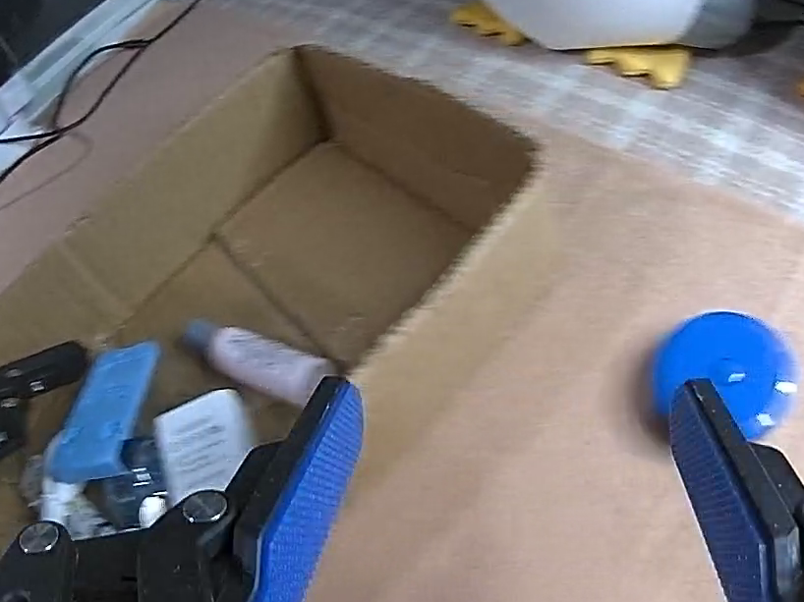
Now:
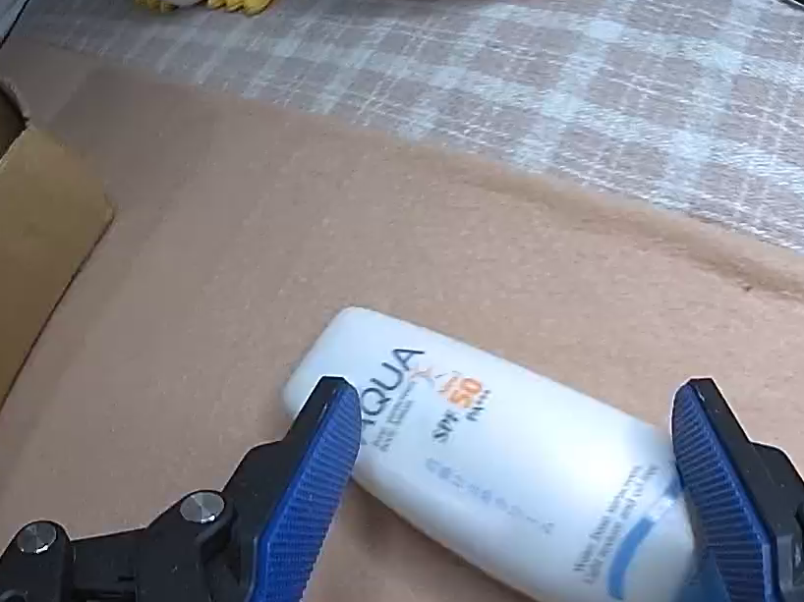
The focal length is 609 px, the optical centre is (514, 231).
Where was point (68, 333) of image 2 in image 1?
[499, 414]
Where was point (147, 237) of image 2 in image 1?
[622, 316]
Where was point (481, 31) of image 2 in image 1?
out of view
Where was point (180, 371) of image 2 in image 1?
hidden
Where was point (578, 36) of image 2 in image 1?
out of view
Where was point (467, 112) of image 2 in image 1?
out of view
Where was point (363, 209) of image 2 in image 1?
out of view
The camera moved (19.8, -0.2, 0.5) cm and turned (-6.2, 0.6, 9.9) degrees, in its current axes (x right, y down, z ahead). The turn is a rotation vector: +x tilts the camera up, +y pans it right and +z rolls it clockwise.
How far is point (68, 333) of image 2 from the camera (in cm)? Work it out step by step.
In image 1: (499, 414)
Lens distortion: too large to triangulate
Depth: about 21.2 cm
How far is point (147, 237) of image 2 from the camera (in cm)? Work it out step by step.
In image 1: (622, 316)
Lens distortion: too large to triangulate
Depth: about 22.6 cm
